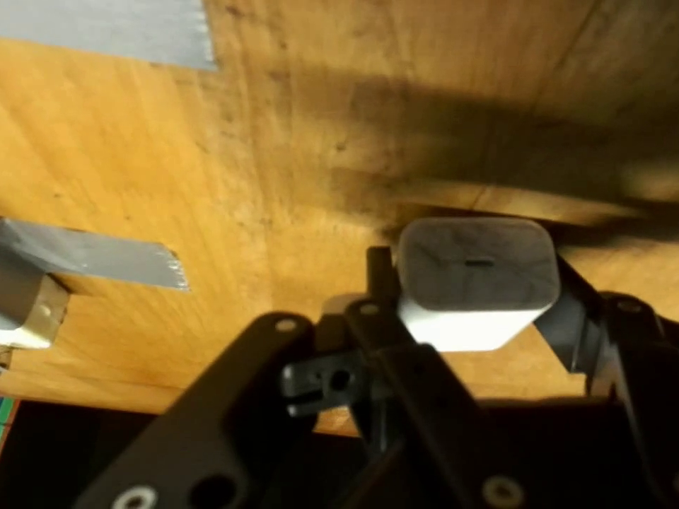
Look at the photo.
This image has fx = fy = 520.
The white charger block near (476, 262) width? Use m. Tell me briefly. About 0.043 metres, judging by the image.
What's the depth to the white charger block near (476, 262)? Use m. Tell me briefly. Close to 0.141 metres.
